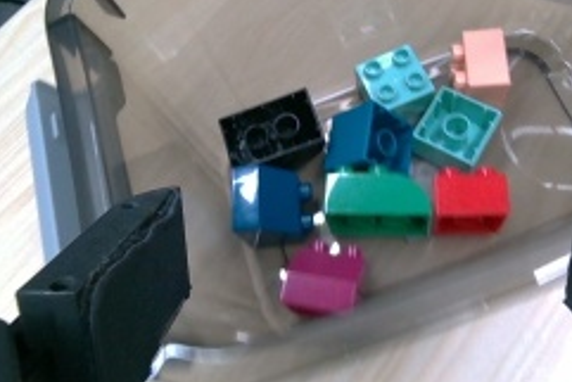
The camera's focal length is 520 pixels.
**Check whether the width of the teal brick @ (459,124) is under 0.74 inches.**
No

